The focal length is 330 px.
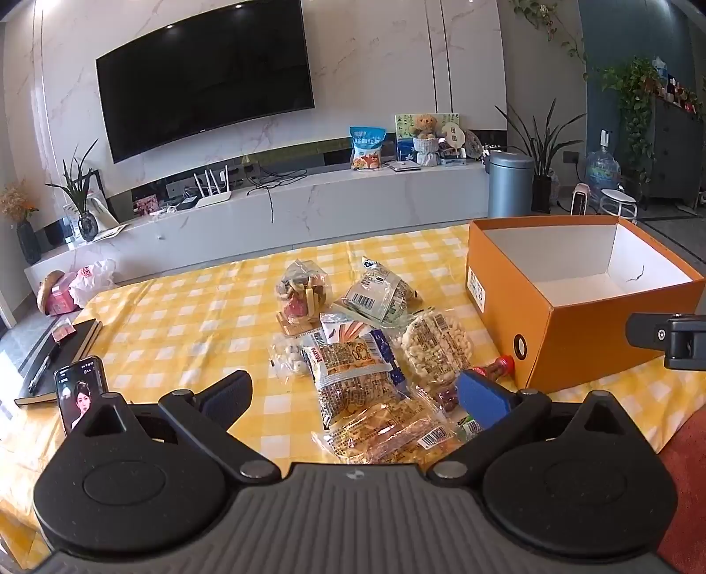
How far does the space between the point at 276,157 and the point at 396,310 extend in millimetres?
1582

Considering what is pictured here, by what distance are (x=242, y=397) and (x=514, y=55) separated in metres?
2.274

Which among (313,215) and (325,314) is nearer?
(325,314)

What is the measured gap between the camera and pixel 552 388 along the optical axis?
294 mm

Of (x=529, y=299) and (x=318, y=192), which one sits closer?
(x=529, y=299)

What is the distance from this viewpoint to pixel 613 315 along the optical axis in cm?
24.7

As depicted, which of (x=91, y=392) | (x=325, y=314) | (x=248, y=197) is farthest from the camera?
(x=248, y=197)

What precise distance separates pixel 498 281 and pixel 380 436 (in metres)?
0.212

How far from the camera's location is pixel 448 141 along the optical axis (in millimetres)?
1645

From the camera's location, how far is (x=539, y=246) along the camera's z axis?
0.435m

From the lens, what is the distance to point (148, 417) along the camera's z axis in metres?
0.081

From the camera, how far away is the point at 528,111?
5.444ft

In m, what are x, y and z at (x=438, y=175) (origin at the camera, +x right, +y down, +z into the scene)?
(0.438, -0.624, 1.597)

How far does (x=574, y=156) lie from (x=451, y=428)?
2.486 meters

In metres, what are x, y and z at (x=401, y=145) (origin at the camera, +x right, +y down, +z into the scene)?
(0.265, -0.834, 1.700)

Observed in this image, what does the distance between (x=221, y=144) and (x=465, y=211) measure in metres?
1.407

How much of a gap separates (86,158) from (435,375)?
2276 mm

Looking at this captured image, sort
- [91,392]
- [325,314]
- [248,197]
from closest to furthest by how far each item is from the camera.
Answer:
[91,392] → [325,314] → [248,197]

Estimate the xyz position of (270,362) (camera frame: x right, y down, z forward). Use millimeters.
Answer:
(-102, 81, 386)

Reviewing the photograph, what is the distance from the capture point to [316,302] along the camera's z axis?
1.409ft

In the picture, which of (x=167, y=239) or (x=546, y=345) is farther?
(x=167, y=239)

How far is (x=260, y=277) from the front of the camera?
58.8 centimetres

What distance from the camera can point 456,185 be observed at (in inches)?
64.29
